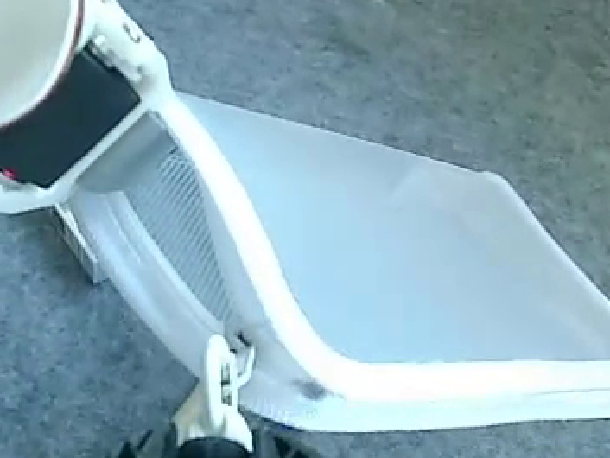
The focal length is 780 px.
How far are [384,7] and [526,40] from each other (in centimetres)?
8.4

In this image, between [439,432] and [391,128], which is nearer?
[439,432]

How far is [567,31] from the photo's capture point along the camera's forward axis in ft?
1.572

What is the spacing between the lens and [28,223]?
317 millimetres

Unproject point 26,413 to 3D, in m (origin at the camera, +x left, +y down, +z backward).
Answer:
(0.100, 0.066, -0.272)

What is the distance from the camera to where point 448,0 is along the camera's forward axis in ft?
1.542

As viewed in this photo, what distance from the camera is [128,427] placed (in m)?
0.277

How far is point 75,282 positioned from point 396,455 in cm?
14.3

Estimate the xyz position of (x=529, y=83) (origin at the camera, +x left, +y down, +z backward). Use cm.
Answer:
(-12.2, -7.8, -44.2)

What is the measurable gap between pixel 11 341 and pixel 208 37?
19.4 centimetres

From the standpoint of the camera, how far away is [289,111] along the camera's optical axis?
1.269 feet

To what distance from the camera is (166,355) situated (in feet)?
0.977

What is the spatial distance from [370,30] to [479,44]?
63 mm

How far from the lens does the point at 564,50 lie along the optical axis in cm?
46.7

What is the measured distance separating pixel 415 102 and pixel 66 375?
228 millimetres

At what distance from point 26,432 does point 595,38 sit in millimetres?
389

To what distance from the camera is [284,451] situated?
4.64 inches

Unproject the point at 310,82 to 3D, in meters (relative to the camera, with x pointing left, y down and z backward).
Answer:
(-0.002, -0.074, -0.403)

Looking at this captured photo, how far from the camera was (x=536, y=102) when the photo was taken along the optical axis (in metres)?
0.433
